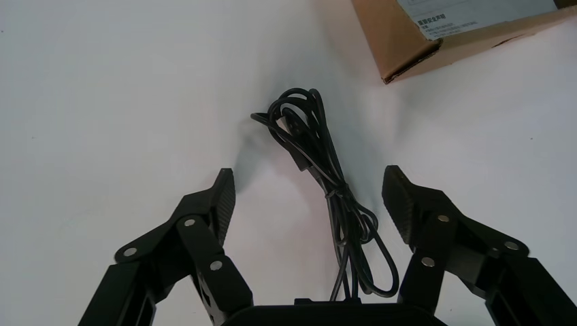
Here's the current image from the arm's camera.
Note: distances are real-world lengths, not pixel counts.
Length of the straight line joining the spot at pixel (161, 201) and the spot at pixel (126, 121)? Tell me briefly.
Roughly 2 in in a straight line.

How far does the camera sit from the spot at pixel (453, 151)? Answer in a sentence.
Its depth is about 8 in.

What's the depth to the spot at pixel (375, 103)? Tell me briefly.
Looks like 8 in.

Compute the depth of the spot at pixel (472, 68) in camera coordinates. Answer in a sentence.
The depth is 9 in.

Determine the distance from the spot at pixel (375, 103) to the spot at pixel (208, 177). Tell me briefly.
Best guess: 5 in.

